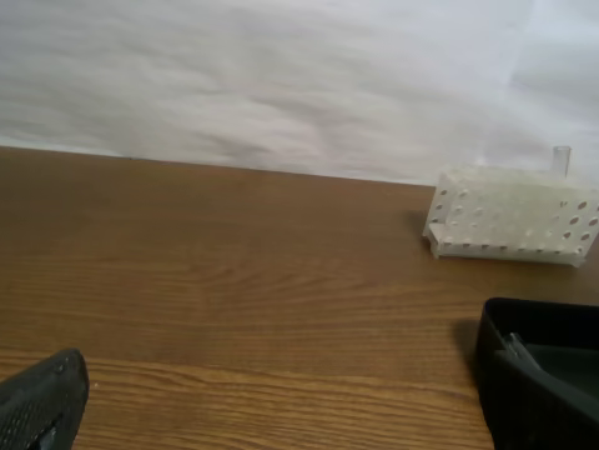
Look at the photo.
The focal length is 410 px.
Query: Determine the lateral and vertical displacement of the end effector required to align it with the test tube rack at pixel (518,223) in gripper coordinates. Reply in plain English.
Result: To center the test tube rack at pixel (518,223) on the tool axis, the gripper moves 245mm to the right and 126mm down.
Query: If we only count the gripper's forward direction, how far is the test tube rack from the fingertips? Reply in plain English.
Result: Counting only the direction the gripper points, the test tube rack is ahead of the jaw tips by 353mm.
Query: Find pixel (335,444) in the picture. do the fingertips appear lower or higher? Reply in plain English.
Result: The fingertips are higher in the picture.
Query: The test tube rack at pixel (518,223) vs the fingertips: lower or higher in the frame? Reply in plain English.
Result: In the frame, the test tube rack at pixel (518,223) appears higher than the fingertips.
